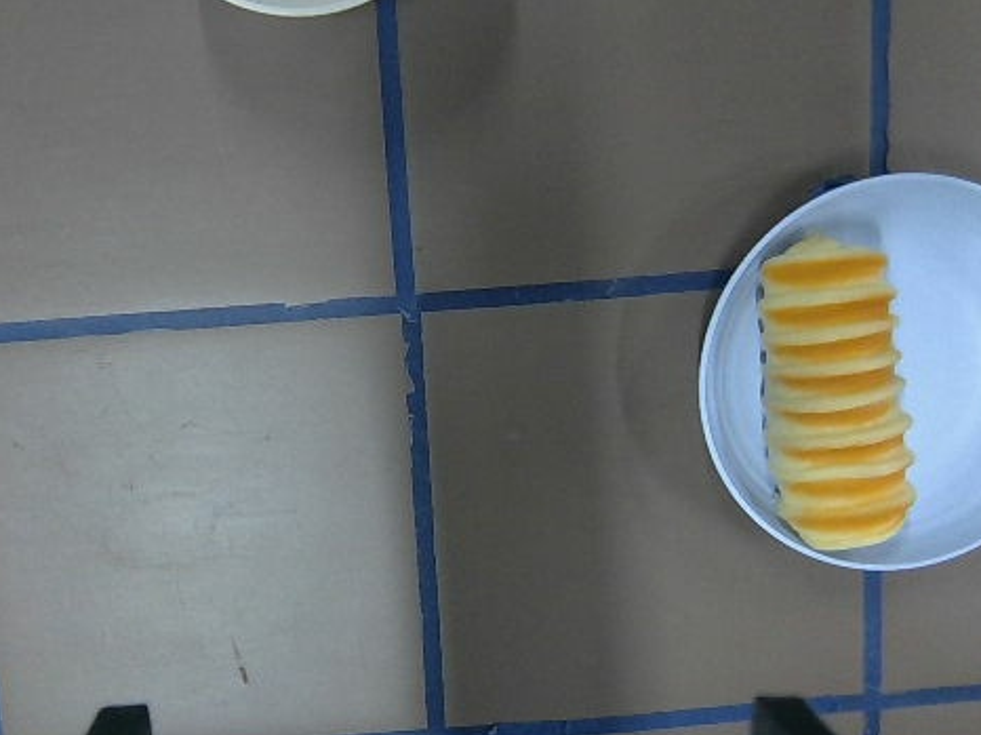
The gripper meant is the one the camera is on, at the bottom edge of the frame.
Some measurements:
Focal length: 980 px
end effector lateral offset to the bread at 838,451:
8in right
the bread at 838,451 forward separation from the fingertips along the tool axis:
12in
